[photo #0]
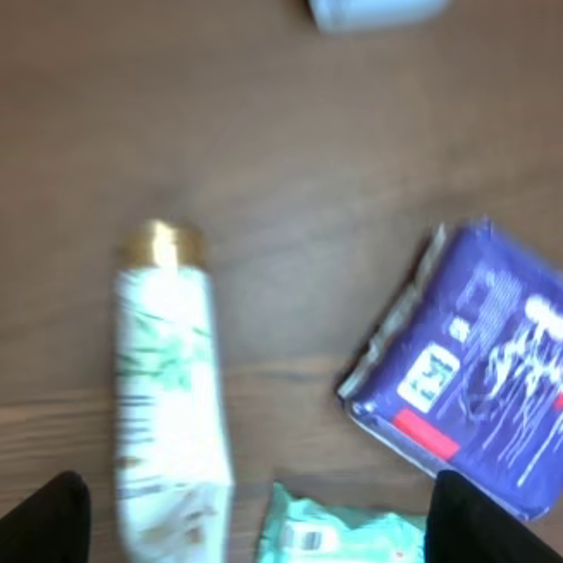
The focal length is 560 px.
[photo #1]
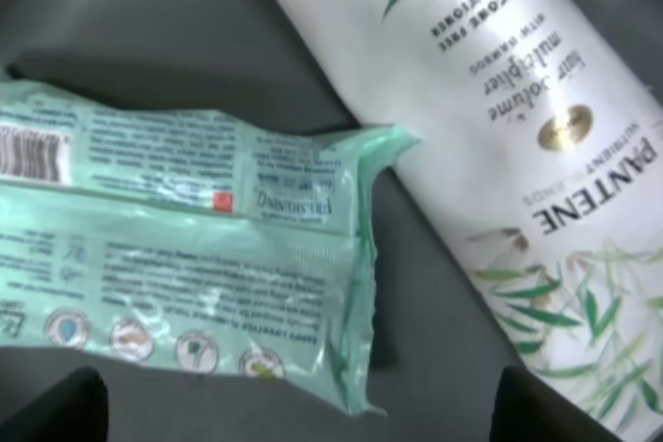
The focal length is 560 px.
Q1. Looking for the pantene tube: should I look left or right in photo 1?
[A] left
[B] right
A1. B

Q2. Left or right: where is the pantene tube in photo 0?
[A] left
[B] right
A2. A

